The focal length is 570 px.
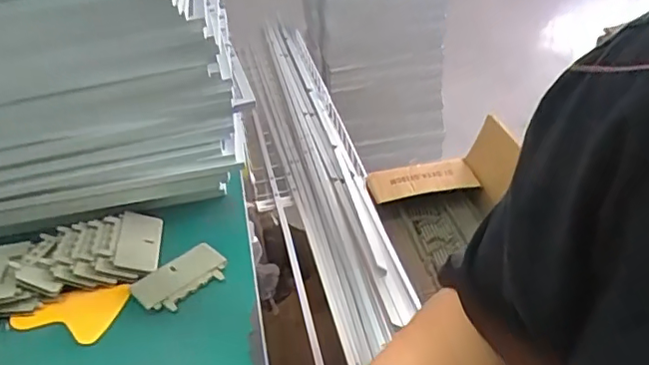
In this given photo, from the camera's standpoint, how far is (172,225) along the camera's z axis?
0.611 metres

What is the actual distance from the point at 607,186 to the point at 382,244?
787mm

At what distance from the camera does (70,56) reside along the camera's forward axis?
1.601ft

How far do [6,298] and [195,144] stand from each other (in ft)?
0.723

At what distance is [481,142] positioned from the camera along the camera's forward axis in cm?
124.1

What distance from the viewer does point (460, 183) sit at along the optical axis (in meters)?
1.243

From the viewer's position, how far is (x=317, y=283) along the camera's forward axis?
1098 mm

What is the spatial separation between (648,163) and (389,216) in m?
0.980

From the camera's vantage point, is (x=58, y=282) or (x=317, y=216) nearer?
(x=58, y=282)

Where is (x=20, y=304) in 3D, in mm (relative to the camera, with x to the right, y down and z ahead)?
(-276, 111, 519)

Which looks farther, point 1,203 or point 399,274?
point 399,274

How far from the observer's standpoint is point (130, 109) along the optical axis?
54.0 cm

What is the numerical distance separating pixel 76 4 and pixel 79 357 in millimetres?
289

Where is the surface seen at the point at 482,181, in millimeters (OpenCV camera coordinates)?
(342, -3, 1235)

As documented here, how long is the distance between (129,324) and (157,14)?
0.882 ft

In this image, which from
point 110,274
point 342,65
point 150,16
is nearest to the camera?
point 150,16

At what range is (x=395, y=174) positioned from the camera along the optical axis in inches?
50.96

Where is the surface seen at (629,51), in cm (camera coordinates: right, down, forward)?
(14.1, -6.1, 26.3)

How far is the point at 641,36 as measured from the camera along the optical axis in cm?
26.2

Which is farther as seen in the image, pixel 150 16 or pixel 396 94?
pixel 396 94

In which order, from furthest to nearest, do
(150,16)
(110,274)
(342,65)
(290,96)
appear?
1. (342,65)
2. (290,96)
3. (110,274)
4. (150,16)

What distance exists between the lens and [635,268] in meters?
0.268

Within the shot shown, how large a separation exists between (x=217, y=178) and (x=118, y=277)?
13.9cm
